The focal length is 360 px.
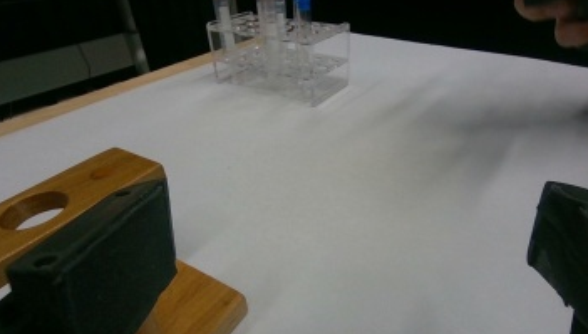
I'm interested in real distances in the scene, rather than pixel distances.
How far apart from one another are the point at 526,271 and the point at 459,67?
36.1 cm

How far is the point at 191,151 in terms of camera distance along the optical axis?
346 millimetres

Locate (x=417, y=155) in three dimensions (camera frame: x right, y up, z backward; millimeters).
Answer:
(109, 10, -314)

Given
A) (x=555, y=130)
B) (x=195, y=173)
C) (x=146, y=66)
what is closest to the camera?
(x=195, y=173)

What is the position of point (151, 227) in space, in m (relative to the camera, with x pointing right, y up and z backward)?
(-0.029, -0.012, -0.076)

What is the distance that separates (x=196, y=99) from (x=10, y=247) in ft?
1.125

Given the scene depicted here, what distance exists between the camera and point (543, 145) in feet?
1.031

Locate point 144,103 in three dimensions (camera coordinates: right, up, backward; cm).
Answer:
(-17.7, 7.6, -44.9)

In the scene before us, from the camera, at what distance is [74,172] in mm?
164

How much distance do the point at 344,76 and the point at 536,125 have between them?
22.4 centimetres

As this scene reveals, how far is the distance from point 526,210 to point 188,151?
28.4 cm

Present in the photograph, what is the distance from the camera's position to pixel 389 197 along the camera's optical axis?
0.268 meters

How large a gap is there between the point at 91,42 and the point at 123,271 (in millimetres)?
1901

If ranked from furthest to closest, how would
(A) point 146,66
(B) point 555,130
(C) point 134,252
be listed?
(A) point 146,66 > (B) point 555,130 > (C) point 134,252

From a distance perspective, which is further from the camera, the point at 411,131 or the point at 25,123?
the point at 25,123

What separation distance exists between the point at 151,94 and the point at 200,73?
0.087 m

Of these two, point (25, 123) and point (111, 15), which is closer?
point (25, 123)

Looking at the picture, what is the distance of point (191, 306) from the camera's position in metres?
0.184

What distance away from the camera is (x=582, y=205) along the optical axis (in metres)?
0.067

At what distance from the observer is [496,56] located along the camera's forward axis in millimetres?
521

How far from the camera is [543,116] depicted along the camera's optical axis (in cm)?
36.0

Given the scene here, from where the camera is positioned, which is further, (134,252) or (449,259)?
(449,259)

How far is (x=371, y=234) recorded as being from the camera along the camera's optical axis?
0.237 m
